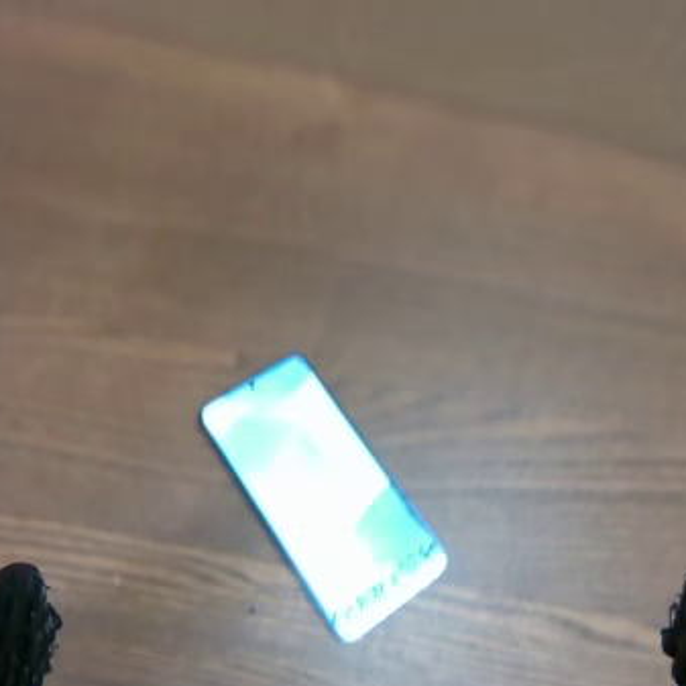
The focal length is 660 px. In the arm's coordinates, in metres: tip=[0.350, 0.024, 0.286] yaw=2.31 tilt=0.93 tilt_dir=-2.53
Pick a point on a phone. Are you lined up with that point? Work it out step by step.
Phone: at (361, 546)
Where the gripper would land if it went straight down: (279, 667)
Error right in the image ≈ 0.042 m
Error up in the image ≈ 0.064 m
Image right, in the arm's axes = (cos(yaw), sin(yaw)) = (cos(2.31), sin(2.31)) = (-0.674, 0.739)
Image up, in the arm's axes = (-sin(yaw), cos(yaw)) = (-0.739, -0.674)
Move = error right * image right + error up * image up = 0.042 * (-0.674, 0.739) + 0.064 * (-0.739, -0.674) = (-0.076, -0.012) m
Goal = tip + move = (0.350, 0.024) + (-0.076, -0.012) = (0.274, 0.012) m
Distance to move = sqrt((-0.076)^2 + (-0.012)^2) = 0.077 m
Lined up (within 0.02 m)? 0.077 >= 0.02, so no
